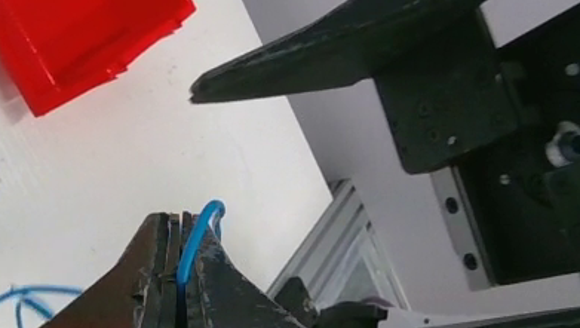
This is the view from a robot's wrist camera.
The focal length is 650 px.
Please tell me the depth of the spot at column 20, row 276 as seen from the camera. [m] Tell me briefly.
Roughly 0.456 meters.
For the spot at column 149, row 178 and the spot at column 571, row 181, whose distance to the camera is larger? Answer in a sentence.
My answer is the spot at column 149, row 178.
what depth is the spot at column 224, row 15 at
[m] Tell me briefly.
0.741 meters from the camera.
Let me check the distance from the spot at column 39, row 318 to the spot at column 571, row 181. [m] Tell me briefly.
approx 0.395 meters
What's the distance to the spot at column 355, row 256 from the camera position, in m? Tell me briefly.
0.881 meters or so.
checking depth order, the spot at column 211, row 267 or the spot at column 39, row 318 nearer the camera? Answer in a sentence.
Pretty sure it's the spot at column 211, row 267.
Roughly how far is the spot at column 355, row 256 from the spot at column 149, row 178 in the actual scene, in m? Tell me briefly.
Approximately 0.378 meters.
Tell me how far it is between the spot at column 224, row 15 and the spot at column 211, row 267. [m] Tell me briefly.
About 0.667 meters.
